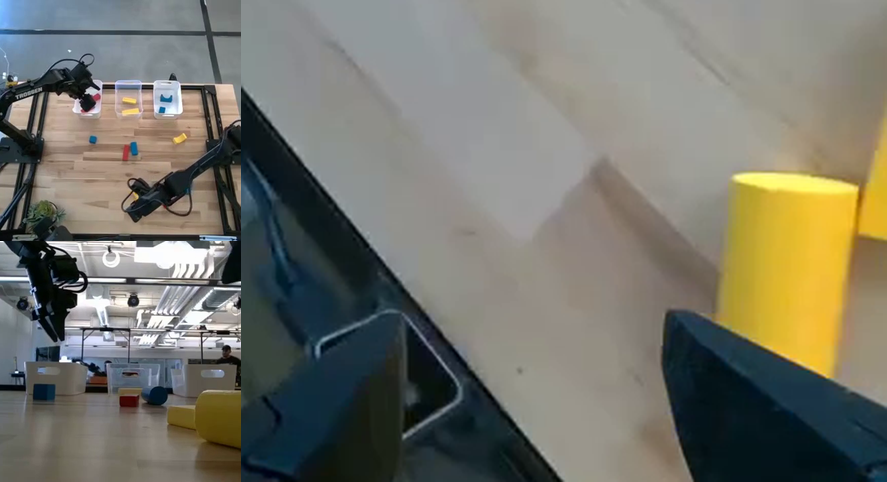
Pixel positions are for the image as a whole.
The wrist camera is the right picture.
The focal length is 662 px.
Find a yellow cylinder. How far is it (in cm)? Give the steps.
Location: (790, 265)
Endpoints: (724, 263), (846, 279)
Apparent size = √((846 - 724)² + (279 - 263)²) = 123 px
Physical size ≈ 2.9 cm
Depth = focal length · physical size / apparent size = 662 · 2.9 / 123 = 15.6 cm
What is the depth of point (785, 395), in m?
0.074
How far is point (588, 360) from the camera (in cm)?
22.0
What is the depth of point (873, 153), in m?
0.165
